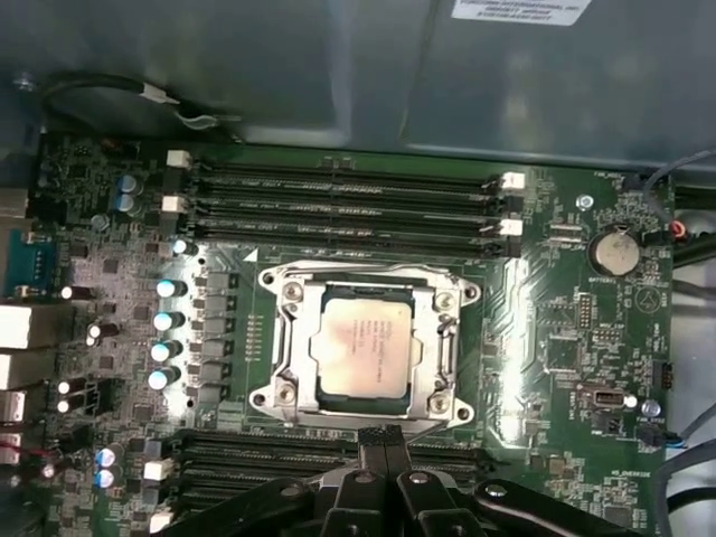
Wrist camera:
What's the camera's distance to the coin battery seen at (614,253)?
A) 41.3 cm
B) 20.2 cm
B

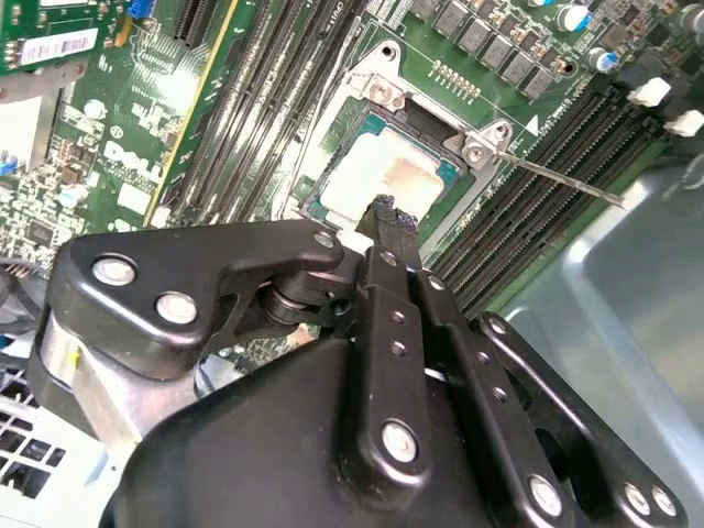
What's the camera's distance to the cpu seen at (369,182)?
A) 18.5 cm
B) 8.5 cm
A

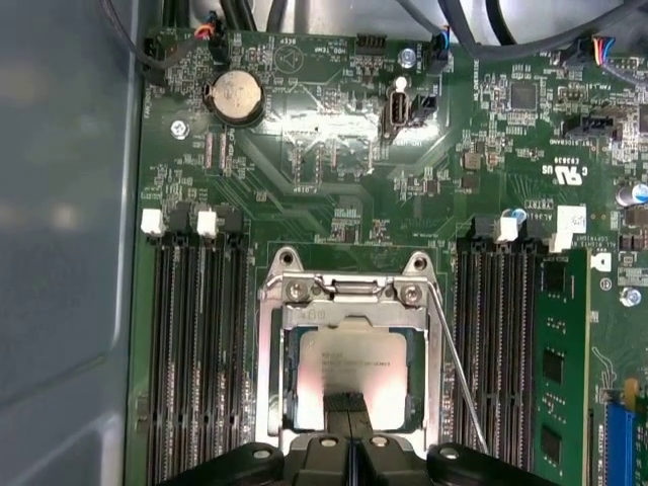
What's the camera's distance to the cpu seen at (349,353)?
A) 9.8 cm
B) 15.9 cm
B

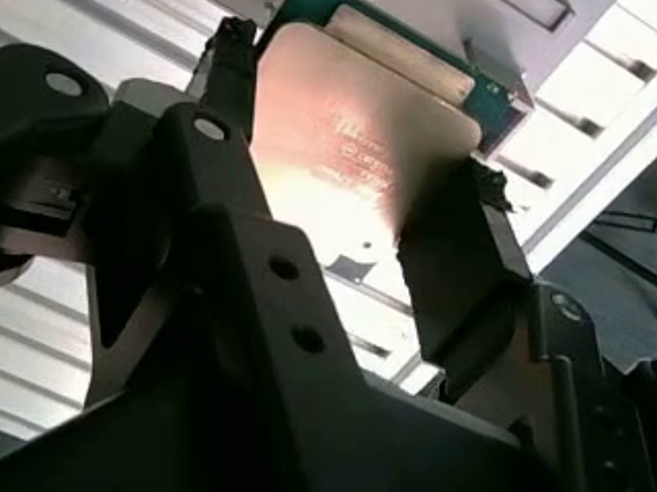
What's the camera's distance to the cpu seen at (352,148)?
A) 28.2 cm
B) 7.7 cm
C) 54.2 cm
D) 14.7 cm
D

